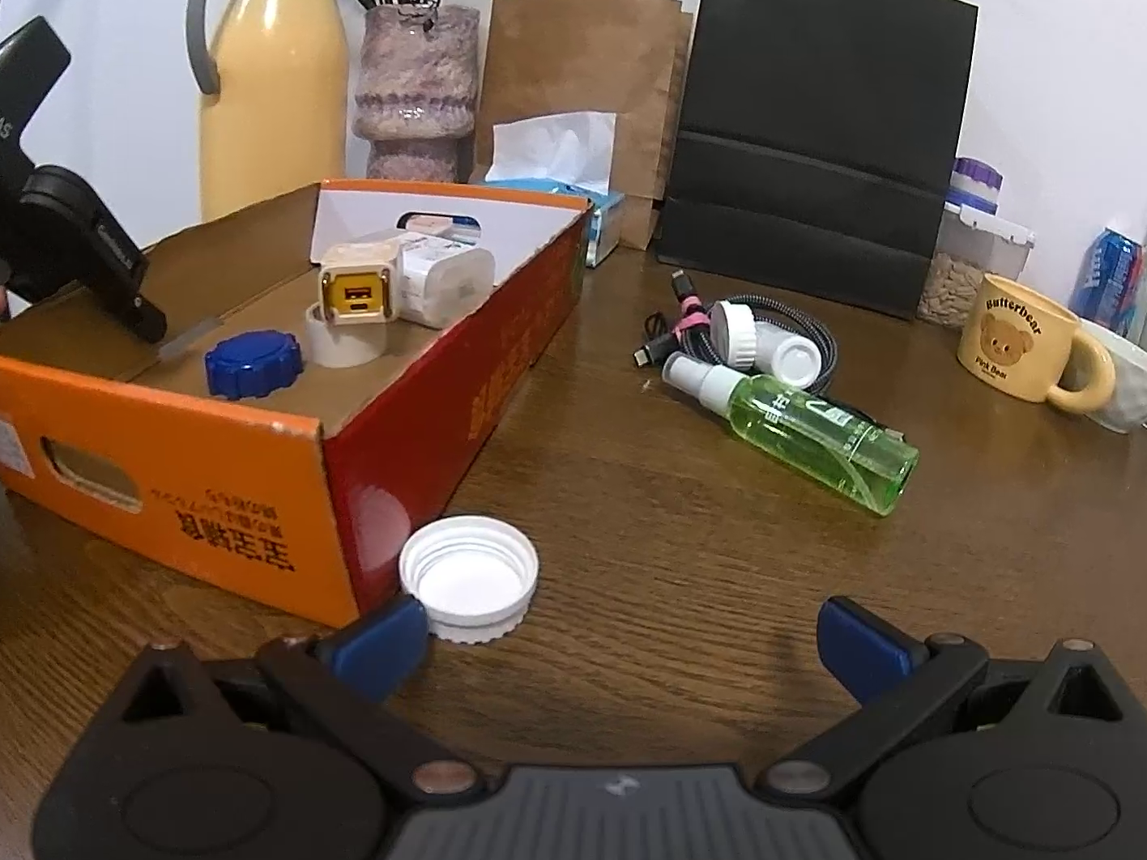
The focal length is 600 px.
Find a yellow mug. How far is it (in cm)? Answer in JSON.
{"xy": [1024, 351], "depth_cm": 39.0}
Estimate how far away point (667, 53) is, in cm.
49.6
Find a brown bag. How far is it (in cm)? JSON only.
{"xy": [582, 92], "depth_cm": 52.1}
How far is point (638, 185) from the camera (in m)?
0.554
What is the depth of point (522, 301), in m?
0.252
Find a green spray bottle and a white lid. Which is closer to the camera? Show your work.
Green spray bottle: pixel (795, 424), depth ~ 25.1 cm
White lid: pixel (468, 576), depth ~ 16.9 cm
Comparison: 16.9 < 25.1
Closer to the camera: white lid
